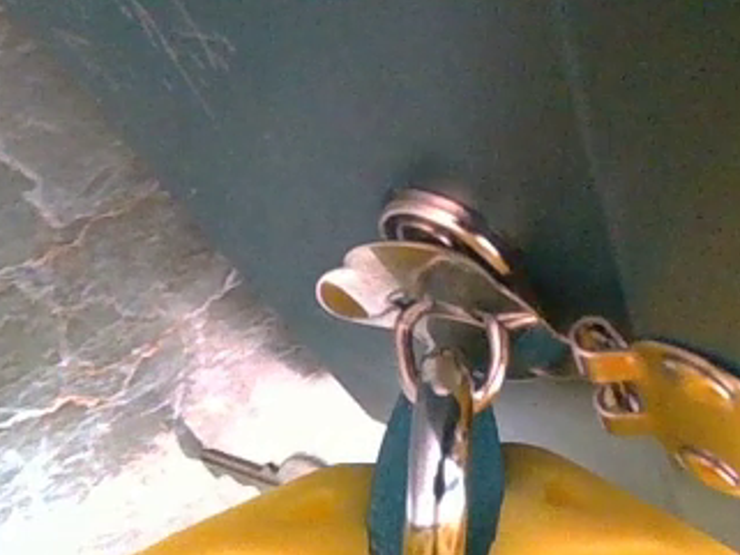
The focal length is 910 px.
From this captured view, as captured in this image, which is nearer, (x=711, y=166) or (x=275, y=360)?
(x=711, y=166)

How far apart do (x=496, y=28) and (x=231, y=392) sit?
0.296ft

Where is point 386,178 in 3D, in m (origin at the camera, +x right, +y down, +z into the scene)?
(0.002, -0.009, 0.082)

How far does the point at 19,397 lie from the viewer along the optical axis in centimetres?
10.6

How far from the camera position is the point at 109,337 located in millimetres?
113

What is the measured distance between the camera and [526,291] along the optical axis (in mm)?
82

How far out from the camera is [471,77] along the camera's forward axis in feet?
0.21

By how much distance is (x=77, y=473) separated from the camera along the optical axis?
11.8 cm

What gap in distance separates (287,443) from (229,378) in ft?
0.08

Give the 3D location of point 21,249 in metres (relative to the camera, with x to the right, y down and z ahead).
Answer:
(-0.037, -0.003, 0.098)

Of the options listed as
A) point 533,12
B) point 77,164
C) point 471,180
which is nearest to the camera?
point 533,12

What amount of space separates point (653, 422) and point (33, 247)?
67mm

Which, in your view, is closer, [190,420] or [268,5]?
[268,5]

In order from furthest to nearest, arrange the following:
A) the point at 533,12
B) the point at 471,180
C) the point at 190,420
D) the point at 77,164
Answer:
1. the point at 190,420
2. the point at 77,164
3. the point at 471,180
4. the point at 533,12

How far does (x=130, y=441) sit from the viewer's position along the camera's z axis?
0.12 m

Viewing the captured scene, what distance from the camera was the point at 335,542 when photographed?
3.03 inches

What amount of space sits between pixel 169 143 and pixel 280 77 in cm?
2.5

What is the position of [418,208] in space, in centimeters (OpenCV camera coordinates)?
(0.4, -0.6, 7.9)

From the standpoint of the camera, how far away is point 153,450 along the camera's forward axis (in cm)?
12.8

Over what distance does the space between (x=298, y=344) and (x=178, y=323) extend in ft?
0.09

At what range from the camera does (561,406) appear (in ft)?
0.33

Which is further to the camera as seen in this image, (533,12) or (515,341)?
(515,341)

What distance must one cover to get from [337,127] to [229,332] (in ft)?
0.19
